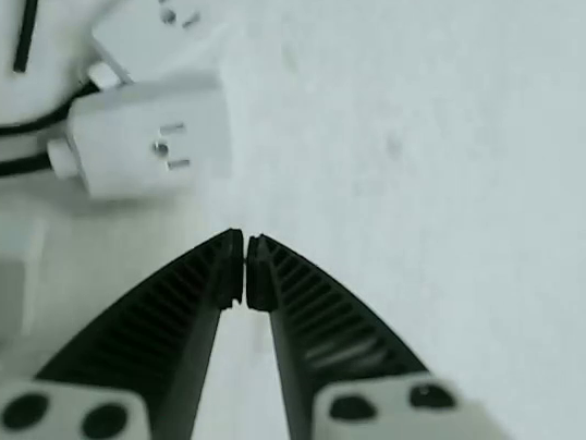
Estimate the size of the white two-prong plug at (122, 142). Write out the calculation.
Real size ≈ 5.2 cm
Opposite edges: (50, 158), (227, 121)
Apparent size = √((227 − 50)² + (158 − 121)²) = 181 px
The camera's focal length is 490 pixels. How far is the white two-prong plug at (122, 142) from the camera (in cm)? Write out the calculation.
Depth = focal length × real size ÷ apparent size = 490 × 5.2 ÷ 181 = 14.1 cm
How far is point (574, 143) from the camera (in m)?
0.222
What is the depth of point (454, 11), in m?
0.221
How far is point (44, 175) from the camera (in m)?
0.159
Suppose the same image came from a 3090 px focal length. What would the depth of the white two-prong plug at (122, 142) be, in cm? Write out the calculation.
Depth = focal length × real size ÷ apparent size = 3090 × 5.2 ÷ 181 = 88.8 cm
